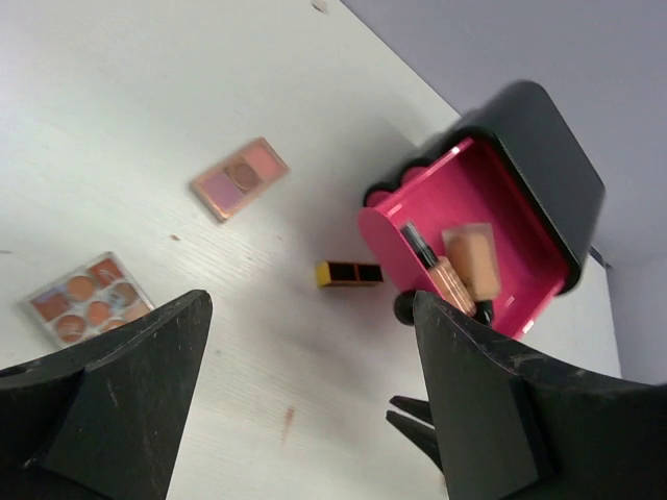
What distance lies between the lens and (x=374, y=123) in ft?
1.883

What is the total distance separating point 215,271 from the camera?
36.5 cm

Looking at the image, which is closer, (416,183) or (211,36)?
(416,183)

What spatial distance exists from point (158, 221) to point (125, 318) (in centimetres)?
8.8

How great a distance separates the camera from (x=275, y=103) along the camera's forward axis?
1.557 feet

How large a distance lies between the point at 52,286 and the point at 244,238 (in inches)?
6.38

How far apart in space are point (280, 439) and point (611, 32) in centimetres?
68.5

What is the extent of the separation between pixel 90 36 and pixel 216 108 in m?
0.123

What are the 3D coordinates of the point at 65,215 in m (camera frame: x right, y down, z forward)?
(-0.198, -0.030, 0.307)

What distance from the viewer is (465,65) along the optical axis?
2.184ft

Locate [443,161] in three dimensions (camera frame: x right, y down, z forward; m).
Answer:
(0.104, -0.081, 0.360)

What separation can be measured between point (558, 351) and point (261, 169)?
0.573 m

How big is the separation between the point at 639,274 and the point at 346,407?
884 millimetres

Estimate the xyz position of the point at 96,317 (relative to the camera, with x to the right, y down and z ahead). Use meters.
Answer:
(-0.167, 0.046, 0.296)

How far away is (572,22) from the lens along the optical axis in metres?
0.575

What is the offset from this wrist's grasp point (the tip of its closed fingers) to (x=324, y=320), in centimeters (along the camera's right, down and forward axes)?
(0.4, 5.1, 26.9)

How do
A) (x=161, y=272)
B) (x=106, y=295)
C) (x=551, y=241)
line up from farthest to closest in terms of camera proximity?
(x=551, y=241)
(x=161, y=272)
(x=106, y=295)

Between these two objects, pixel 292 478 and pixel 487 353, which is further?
pixel 292 478

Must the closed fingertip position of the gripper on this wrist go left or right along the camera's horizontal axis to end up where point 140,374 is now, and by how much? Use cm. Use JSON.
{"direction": "left", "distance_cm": 3.8}

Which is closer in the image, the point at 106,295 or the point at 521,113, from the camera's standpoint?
the point at 106,295

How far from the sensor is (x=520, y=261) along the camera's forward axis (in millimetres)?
419

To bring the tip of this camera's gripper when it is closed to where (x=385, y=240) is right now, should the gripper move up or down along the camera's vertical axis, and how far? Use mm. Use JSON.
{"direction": "up", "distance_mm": 28}

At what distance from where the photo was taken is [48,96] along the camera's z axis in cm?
32.8

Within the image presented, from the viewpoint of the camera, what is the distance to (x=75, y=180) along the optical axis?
0.319 m

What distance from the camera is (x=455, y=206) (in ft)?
1.302

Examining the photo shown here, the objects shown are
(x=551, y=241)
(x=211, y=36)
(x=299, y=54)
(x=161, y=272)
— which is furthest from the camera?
(x=299, y=54)

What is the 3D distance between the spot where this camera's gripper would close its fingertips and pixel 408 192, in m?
0.224
